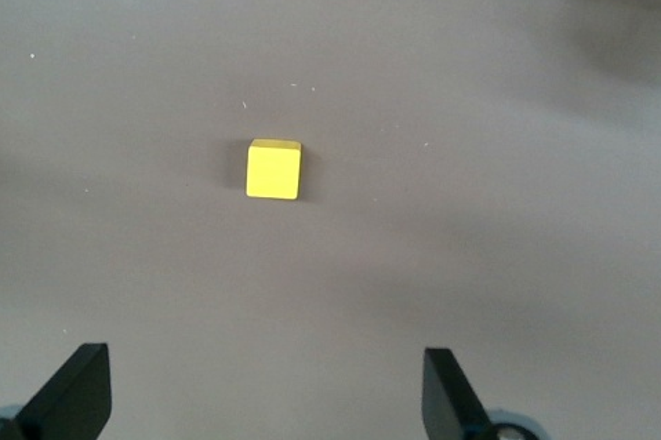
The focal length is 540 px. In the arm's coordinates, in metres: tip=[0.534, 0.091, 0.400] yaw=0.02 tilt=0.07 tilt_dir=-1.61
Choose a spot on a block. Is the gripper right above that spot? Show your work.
Block: pixel (273, 157)
Going straight down, the gripper lands at: (293, 158)
Offset right in the picture ~ -0.018 m
Offset up in the picture ~ 0.001 m
Picture right, in the arm's axes = (cos(yaw), sin(yaw)) = (cos(0.02), sin(0.02)) = (1.000, 0.020)
Picture up, in the arm's axes = (-sin(yaw), cos(yaw)) = (-0.020, 1.000)
Move = offset right * picture right + offset up * picture up = -0.018 * (1.000, 0.020) + 0.001 * (-0.020, 1.000) = (-0.018, 0.001) m
Target = tip + move = (0.534, 0.091) + (-0.018, 0.001) = (0.516, 0.092) m
Length of the move = sqrt((-0.018)**2 + 0.001**2) = 0.018 m
Lined up (within 0.02 m)? 0.018 < 0.02, so yes
